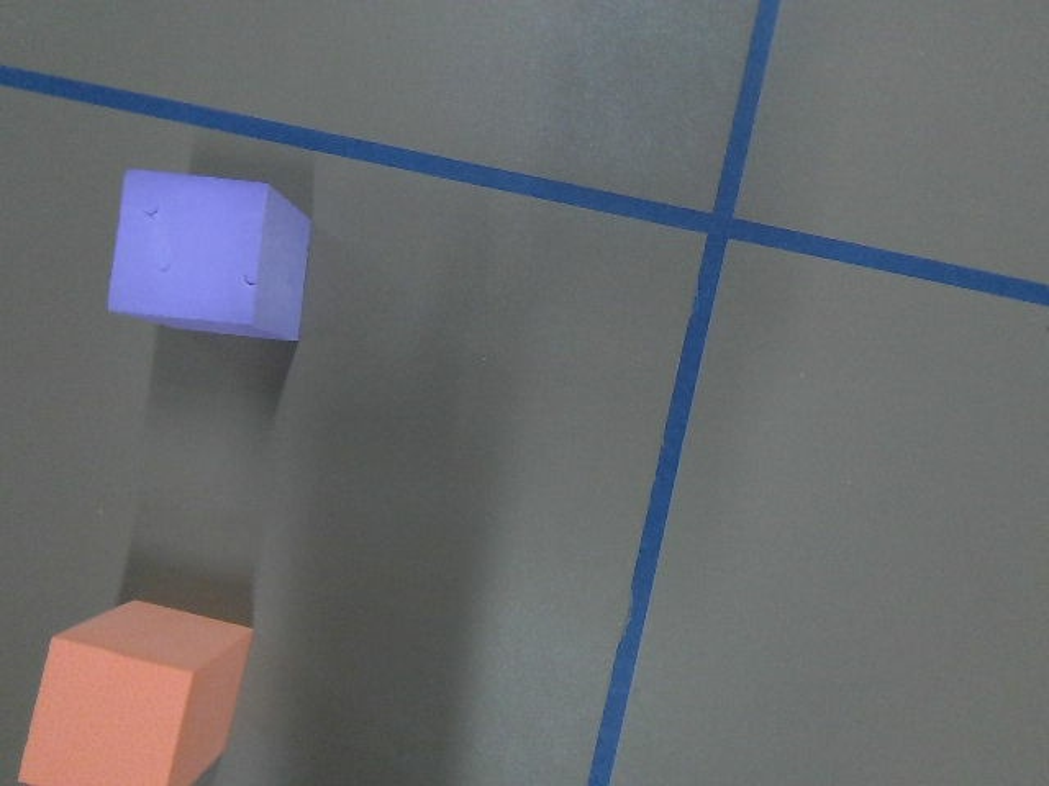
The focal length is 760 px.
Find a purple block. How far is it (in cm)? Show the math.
Position in the image: (213, 249)
Edges: (116, 243), (305, 265)
Size in pixels = √((305 − 116)² + (265 − 243)²) = 190 px
True size ≈ 8.0 cm
Distance from the camera = focal length × true size ÷ size in pixels = 760 × 8.0 ÷ 190 = 32.0 cm
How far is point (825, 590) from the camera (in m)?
0.36
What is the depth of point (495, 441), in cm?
36.7
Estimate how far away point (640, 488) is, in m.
0.36
